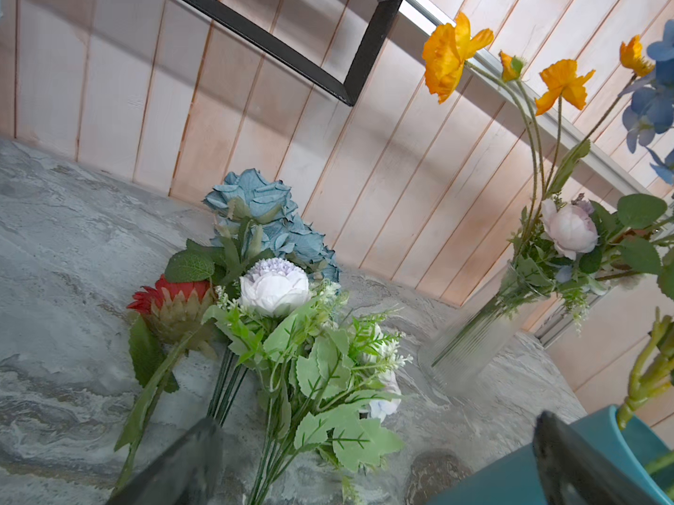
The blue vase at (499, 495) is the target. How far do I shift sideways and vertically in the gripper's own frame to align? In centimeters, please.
9.8 centimeters to the right, 18.1 centimeters down
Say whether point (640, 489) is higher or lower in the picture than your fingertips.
lower
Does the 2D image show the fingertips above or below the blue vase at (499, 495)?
above
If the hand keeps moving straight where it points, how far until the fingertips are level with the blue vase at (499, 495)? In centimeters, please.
7.7 centimeters
